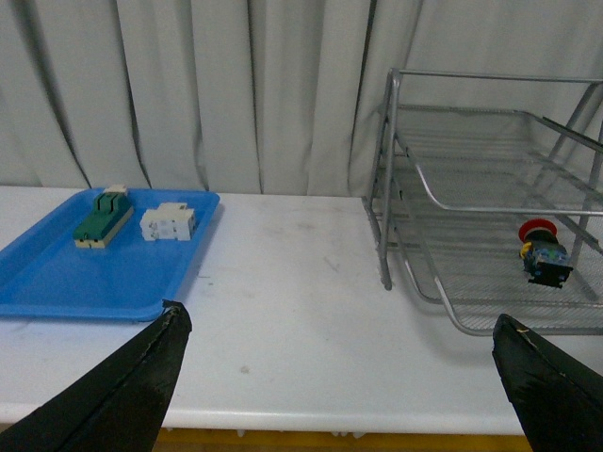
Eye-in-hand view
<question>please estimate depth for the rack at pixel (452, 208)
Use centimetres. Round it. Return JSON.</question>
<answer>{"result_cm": 38}</answer>
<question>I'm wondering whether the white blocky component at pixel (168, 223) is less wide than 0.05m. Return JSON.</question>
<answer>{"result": false}</answer>
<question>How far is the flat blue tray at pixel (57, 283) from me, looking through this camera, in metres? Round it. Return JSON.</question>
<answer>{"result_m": 0.51}</answer>
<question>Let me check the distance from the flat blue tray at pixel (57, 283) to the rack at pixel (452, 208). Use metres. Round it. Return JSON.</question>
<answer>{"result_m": 0.51}</answer>
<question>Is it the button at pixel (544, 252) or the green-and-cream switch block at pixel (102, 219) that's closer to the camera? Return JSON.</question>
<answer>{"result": "button"}</answer>
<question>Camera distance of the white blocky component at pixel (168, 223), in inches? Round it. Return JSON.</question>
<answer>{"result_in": 23}</answer>
